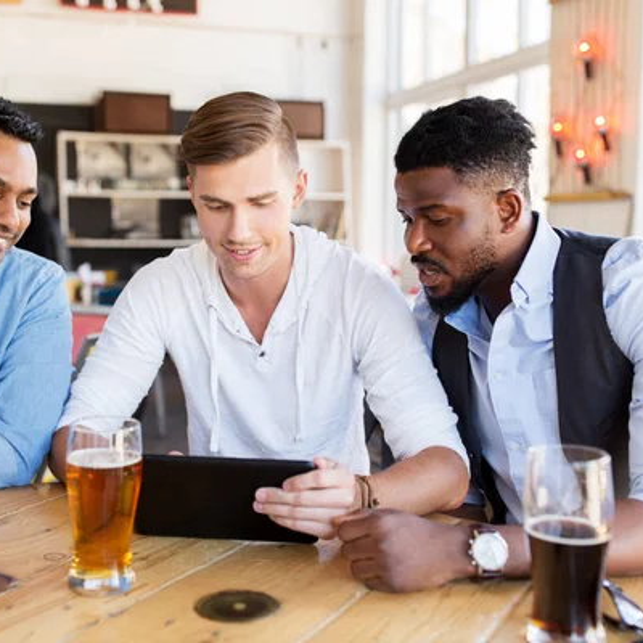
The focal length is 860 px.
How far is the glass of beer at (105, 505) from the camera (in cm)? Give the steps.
Endpoints: (104, 417), (104, 592)
True size ≈ 21.9 cm
Size in pixels = 592 - 417 = 175 px
Distance from the camera = focal length × true size / size in pixels = 860 × 21.9 / 175 = 107.6 cm
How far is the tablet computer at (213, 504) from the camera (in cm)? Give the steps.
Endpoints: (134, 530), (316, 538)
True size ≈ 26.5 cm
Size in pixels = √((316 - 134)² + (538 - 530)²) = 182 px
Distance from the camera = focal length × true size / size in pixels = 860 × 26.5 / 182 = 125.2 cm
